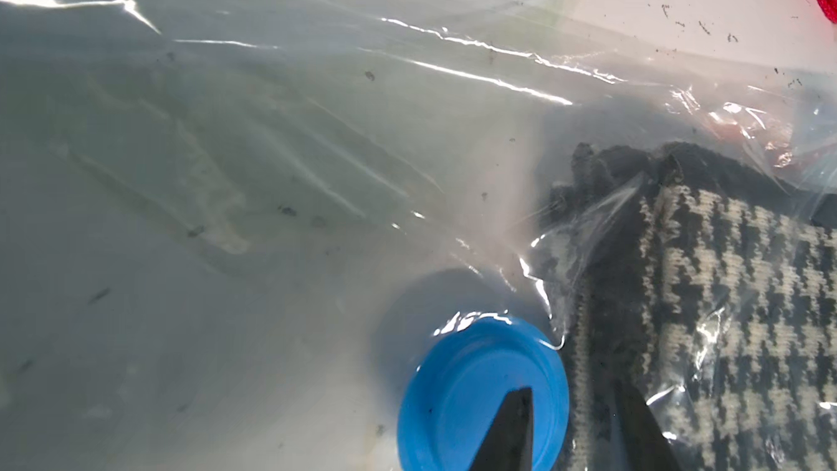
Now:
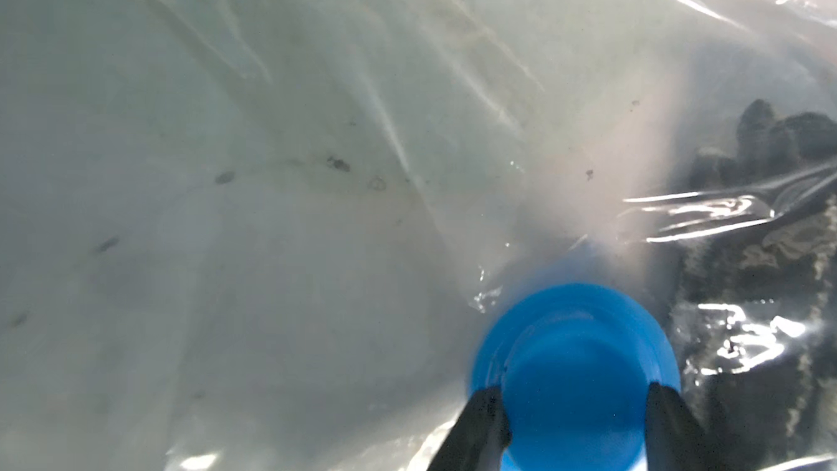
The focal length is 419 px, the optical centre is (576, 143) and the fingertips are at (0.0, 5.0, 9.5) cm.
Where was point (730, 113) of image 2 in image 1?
[570, 149]
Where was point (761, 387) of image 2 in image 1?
[622, 342]
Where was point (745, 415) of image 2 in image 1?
[615, 365]
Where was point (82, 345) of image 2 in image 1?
[79, 377]
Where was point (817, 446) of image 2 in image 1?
[663, 374]
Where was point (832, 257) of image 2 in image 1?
[651, 240]
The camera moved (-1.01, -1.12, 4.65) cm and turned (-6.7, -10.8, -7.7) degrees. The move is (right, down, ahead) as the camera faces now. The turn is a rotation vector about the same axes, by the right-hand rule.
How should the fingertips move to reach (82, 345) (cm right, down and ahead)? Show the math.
Match in image 1: (79, 377)
Lens distortion: small
With the camera's turn undone = (79, 377) rotated by (6.7, 10.8, 7.7) degrees = (234, 235)
Shift in x = 234 - 82 = 152 px
Pixels from centre = 234 - 576 = -342 px
Depth = (focal length × move right - pixels from centre × move ahead) / shift = (419 × (-1.01) - (-342) × 4.65) / 152 = (-423.19 - (-1590.3)) / 152 = 1167.11 / 152 = 7.7 cm
Right of the camera ≈ -9.1 cm
Down from the camera ≈ 3.5 cm
Offset = (right, down, depth) - fingertips = (-9.1, 3.5, 7.7) - (0.0, 5.0, 9.5) = (-9.1, -1.5, -1.8) cm
Between the fingers? no
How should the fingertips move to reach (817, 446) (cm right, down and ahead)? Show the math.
Match in image 1: (663, 374)
Lens distortion: small
With the camera's turn undone = (663, 374) rotated by (6.7, 10.8, 7.7) degrees = (713, 338)
Shift in y = 338 - 446 = -108 px
Pixels from centre = 338 - 143 = 195 px
Depth = (focal length × move down - pixels from centre × move ahead) / shift = (419 × (-1.12) - 195 × 4.65) / (-108) = (-469.28 - 906.75) / (-108) = -1376.03 / (-108) = 12.7 cm
Right of the camera ≈ 7.3 cm
Down from the camera ≈ 8.6 cm
Offset = (right, down, depth) - fingertips = (7.3, 8.6, 12.7) - (0.0, 5.0, 9.5) = (7.3, 3.6, 3.2) cm
Between the fingers? no
